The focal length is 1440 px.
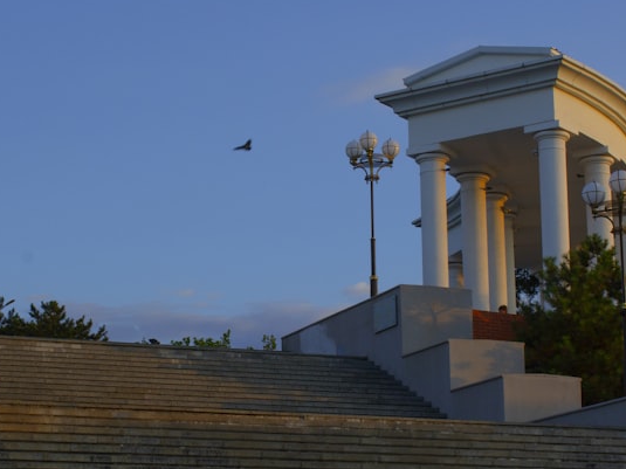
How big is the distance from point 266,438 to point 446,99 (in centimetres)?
1895

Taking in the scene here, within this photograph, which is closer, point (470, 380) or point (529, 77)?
point (470, 380)

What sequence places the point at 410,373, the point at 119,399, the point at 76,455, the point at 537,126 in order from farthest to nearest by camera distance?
the point at 537,126, the point at 410,373, the point at 119,399, the point at 76,455

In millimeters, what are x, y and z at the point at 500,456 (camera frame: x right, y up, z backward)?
(2518, -2989, -19239)

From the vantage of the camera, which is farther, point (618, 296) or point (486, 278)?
point (486, 278)

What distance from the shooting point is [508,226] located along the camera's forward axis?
145 ft

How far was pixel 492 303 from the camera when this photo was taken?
39486 millimetres

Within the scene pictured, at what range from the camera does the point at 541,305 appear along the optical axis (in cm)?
2817

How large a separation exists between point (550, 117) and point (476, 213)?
4478 millimetres

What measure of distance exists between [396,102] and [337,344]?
28.9ft

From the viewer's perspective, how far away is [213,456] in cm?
1734

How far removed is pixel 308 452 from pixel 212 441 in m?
1.23

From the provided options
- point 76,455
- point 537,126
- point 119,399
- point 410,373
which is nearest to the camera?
point 76,455

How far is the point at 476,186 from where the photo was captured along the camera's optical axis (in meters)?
38.6

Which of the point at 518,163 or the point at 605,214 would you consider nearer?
the point at 605,214

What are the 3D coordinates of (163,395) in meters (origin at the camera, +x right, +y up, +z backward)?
(-2.40, -2.59, -22.93)

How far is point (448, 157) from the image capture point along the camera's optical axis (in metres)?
36.6

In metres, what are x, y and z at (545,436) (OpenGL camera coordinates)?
(3.30, -2.86, -20.26)

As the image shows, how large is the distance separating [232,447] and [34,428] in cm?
243

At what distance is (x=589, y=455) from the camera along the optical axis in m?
19.9

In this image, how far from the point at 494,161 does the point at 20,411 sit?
75.2ft

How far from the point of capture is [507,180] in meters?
40.7

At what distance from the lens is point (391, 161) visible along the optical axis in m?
31.6
